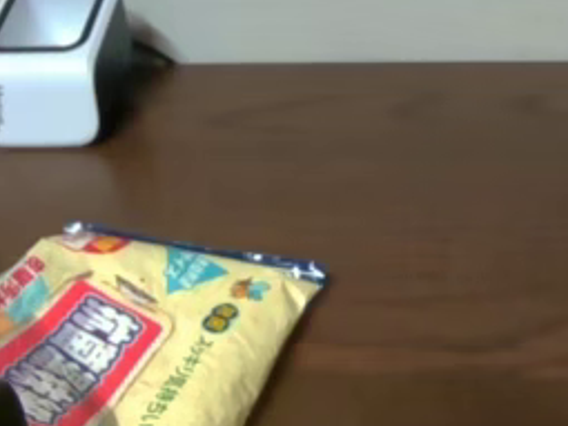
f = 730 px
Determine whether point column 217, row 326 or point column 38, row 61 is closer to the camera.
Point column 217, row 326.

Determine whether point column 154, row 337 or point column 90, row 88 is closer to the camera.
Point column 154, row 337.

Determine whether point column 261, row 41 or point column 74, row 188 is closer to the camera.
Point column 74, row 188.

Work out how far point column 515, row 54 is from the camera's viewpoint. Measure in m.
Roughly 0.583 m.

